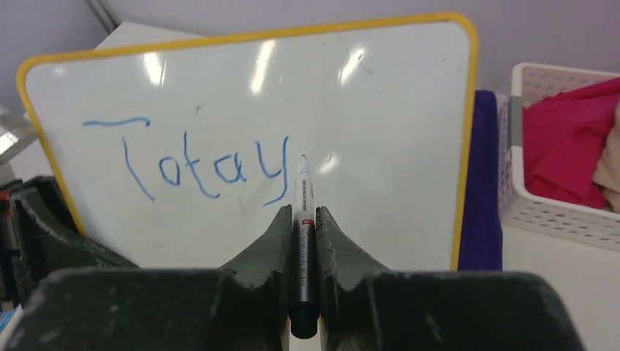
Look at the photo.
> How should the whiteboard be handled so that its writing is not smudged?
Hold it by the edges.
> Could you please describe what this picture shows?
A gripper holds a marker in front of a yellow-edged whiteboard bearing blue handwriting, with a white basket of fabric to the right.
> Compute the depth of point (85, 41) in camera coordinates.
about 69.1 centimetres
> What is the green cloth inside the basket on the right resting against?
The cloth in the basket is not green; it is pinkish red and beige.
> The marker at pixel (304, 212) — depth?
about 14.0 centimetres
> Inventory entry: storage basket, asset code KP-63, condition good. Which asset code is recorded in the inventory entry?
KP-63
